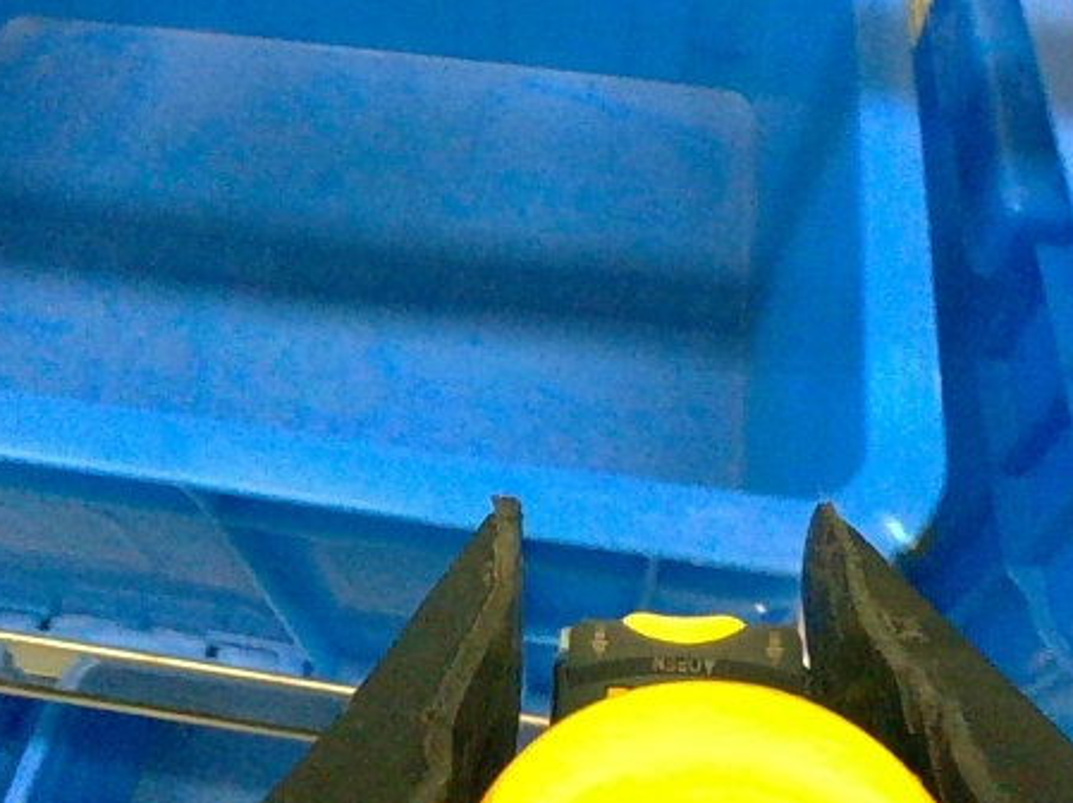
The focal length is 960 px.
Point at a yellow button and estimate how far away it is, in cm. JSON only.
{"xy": [691, 801], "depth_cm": 6.4}
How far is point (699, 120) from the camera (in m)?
0.479
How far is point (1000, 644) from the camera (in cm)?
25.6
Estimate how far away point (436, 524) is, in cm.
17.7
